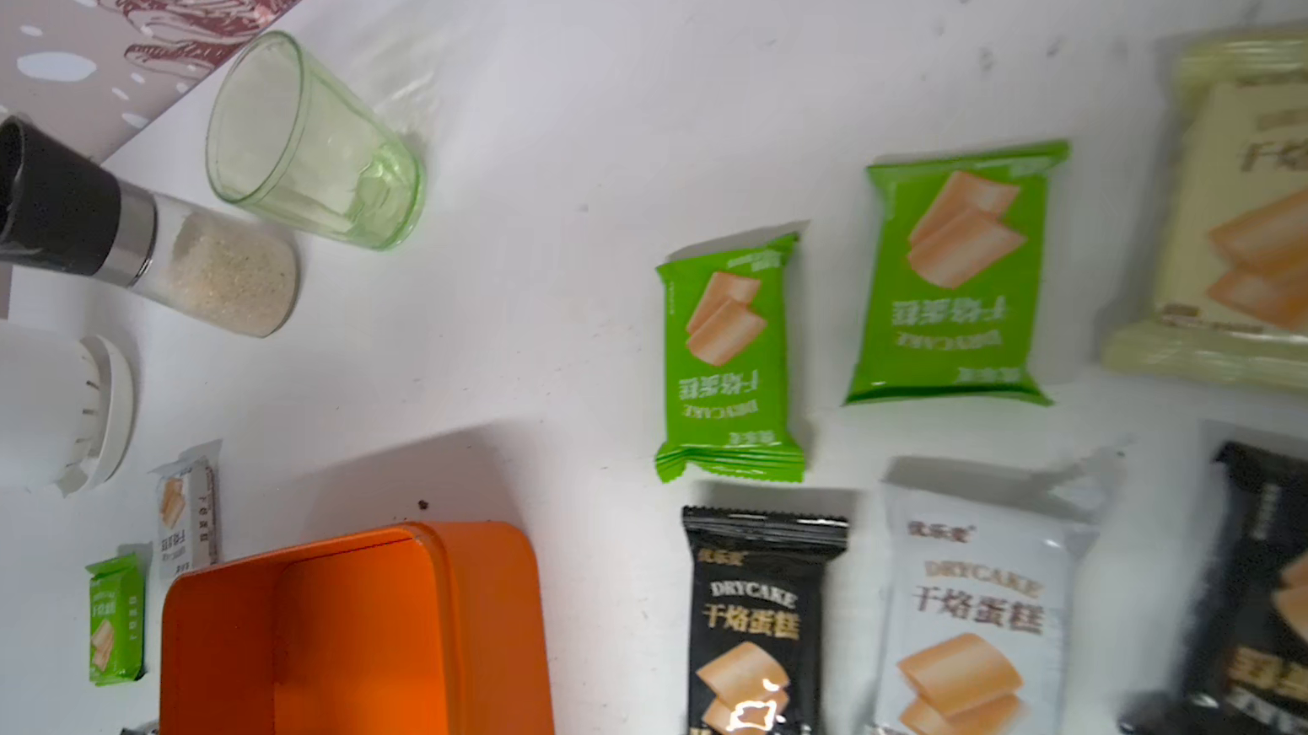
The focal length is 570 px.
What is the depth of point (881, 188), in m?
0.186
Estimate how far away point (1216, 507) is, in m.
0.149
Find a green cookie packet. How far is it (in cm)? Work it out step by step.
Pixel: (961, 232)
Edge pixels: (949, 394), (966, 155)
Apparent size = √((966 - 949)² + (394 - 155)²) = 240 px
Actual size ≈ 7.0 cm
Depth = focal length · actual size / apparent size = 570 · 7.0 / 240 = 16.6 cm
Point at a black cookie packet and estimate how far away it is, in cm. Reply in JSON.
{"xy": [765, 555], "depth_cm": 18.7}
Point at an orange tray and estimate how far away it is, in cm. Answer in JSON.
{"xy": [360, 643], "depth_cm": 28.9}
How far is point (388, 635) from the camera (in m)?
0.281
